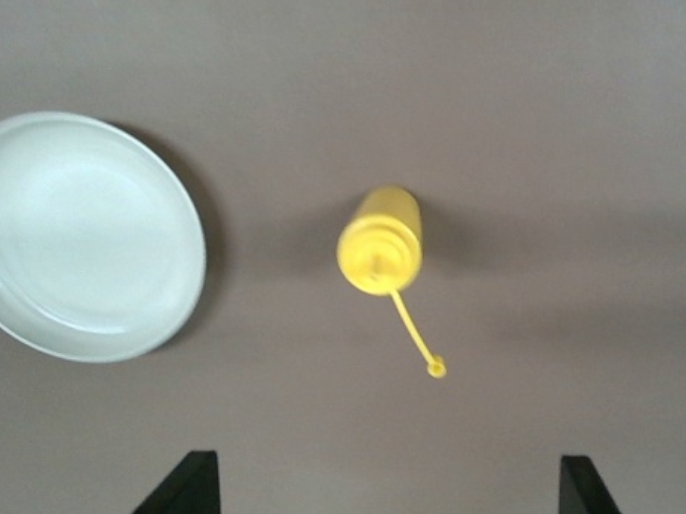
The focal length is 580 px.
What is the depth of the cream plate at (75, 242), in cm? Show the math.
Physical span ≈ 19.6 cm
Opposite edges: (75, 116), (75, 359)
Span in the image = 359 - 116 = 243 px
Distance = focal length × physical span / span in the image = 580 × 19.6 / 243 = 46.8 cm
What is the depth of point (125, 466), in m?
0.529
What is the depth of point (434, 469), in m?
0.533
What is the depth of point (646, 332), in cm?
49.9
